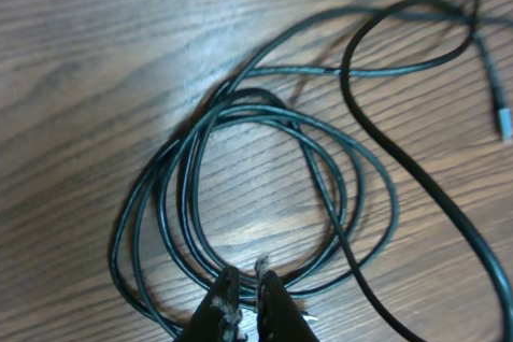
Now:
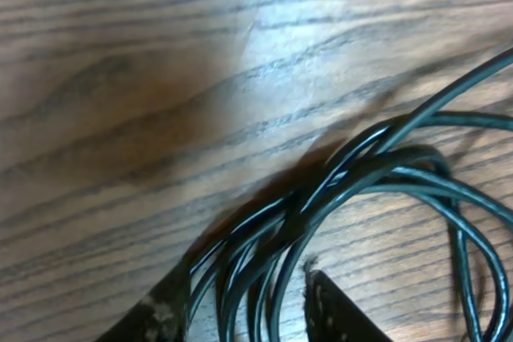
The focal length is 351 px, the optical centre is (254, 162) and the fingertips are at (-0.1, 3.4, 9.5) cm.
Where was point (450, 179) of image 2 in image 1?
[287, 110]
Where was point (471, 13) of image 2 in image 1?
[279, 12]
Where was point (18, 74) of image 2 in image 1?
[11, 79]
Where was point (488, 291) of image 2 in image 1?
[335, 188]
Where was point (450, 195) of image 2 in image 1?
[289, 119]
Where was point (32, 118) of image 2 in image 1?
[22, 105]
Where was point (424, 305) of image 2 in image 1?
[298, 200]
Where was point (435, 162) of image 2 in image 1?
[270, 99]
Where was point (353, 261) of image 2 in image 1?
[242, 175]
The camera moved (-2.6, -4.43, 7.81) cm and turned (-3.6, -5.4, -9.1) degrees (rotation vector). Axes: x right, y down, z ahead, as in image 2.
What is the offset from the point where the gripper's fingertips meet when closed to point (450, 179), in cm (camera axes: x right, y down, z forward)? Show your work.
Same point in image 1: (287, 110)
Lens distortion: small
Corrected for the turn = (287, 110) rotated by (3.6, 5.4, 9.1) degrees = (331, 95)
Disparity in x = 331 − 450 = -119 px
Pixels from centre = 331 − 254 = 77 px
Depth = (focal length × move right − pixels from centre × move ahead) ÷ disparity = (351 × (-2.6) − 77 × 7.81) ÷ (-119) = (-912.6 − 601.37) ÷ (-119) = -1513.97 ÷ (-119) = 12.7 cm
Right of the camera = (x − centre x) × depth ÷ focal length = (450 − 254) × 12.7 ÷ 351 = 7.1 cm
Down from the camera = (y − centre y) × depth ÷ focal length = (179 − 162) × 12.7 ÷ 351 = 0.6 cm
Offset = (right, down, depth) − fingertips = (7.1, 0.6, 12.7) − (-0.1, 3.4, 9.5) = (7.2, -2.8, 3.2) cm
Would closing now pinch that exact spot? no
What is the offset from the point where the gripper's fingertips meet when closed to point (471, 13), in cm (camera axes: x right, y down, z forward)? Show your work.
Same point in image 1: (279, 12)
Lens distortion: small
Corrected for the turn = (279, 12) rotated by (3.6, 5.4, 9.1) degrees = (340, -8)
Disparity in x = 340 − 471 = -131 px
Pixels from centre = 340 − 254 = 86 px
Depth = (focal length × move right − pixels from centre × move ahead) ÷ disparity = (351 × (-2.6) − 86 × 7.81) ÷ (-131) = (-912.6 − 671.66) ÷ (-131) = -1584.26 ÷ (-131) = 12.1 cm
Right of the camera = (x − centre x) × depth ÷ focal length = (471 − 254) × 12.1 ÷ 351 = 7.5 cm
Down from the camera = (y − centre y) × depth ÷ focal length = (13 − 162) × 12.1 ÷ 351 = -5.1 cm
Offset = (right, down, depth) − fingertips = (7.5, -5.1, 12.1) − (-0.1, 3.4, 9.5) = (7.6, -8.5, 2.6) cm
Would closing now pinch that exact spot? no
